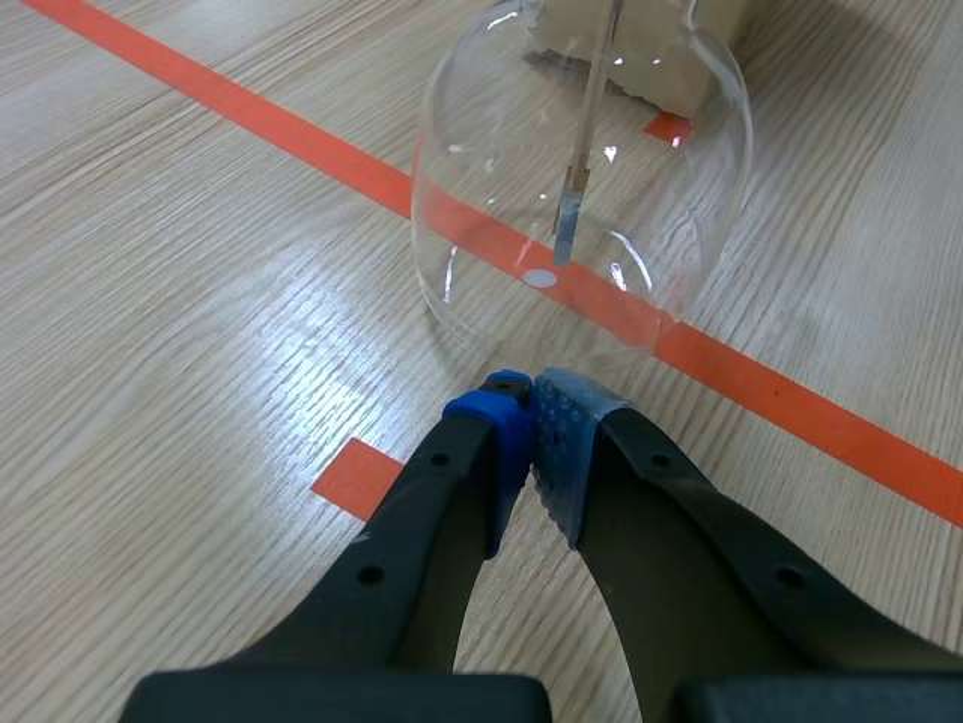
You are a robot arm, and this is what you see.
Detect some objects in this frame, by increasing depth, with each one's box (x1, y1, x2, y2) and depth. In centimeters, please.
- clear glass bowl: [412, 0, 752, 372]; 25.8 cm
- brown cardboard box: [531, 0, 752, 119]; 26.6 cm

